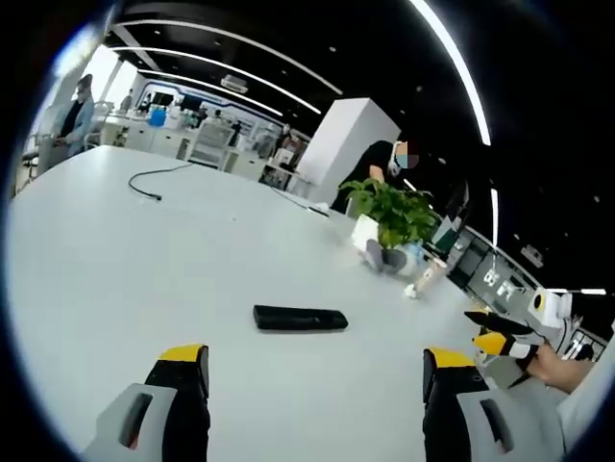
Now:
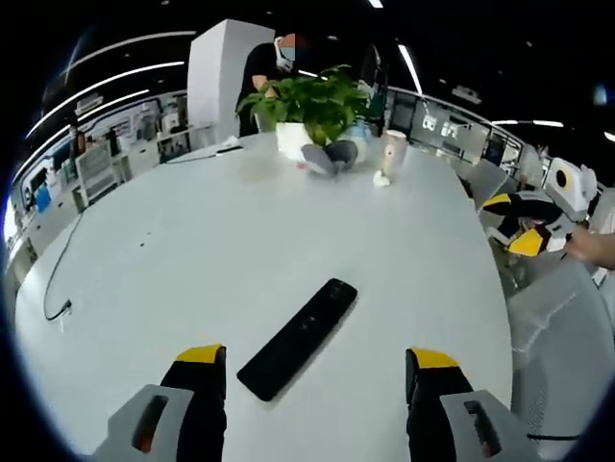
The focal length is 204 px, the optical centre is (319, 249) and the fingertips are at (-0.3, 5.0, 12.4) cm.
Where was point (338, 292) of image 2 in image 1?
[338, 320]
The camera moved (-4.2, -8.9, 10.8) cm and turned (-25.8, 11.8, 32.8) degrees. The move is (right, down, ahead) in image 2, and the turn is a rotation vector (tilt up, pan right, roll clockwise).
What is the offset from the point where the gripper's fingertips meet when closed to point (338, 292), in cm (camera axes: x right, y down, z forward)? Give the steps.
Match in image 1: (338, 320)
Lens distortion: small
Without the rotation = (338, 320) rotated by (25.8, -11.8, -32.8) degrees = (306, 221)
Disparity in y = 221 - 292 = -71 px
Pixels from centre = 221 - 249 = -28 px
Depth = (focal length × move down - pixels from centre × move ahead) / disparity = (204 × (-8.9) - (-28) × 10.8) / (-71) = (-1815.6 - (-302.4)) / (-71) = -1513.2 / (-71) = 21.3 cm
Right of the camera = (x - centre x) × depth / focal length = (338 - 319) × 21.3 / 204 = 2.0 cm
Down from the camera = (y - centre y) × depth / focal length = (292 - 249) × 21.3 / 204 = 4.5 cm
Offset = (right, down, depth) - fingertips = (2.0, 4.5, 21.3) - (-0.3, 5.0, 12.4) = (2.3, -0.5, 8.9) cm
Would the fingertips close on that exact spot? no
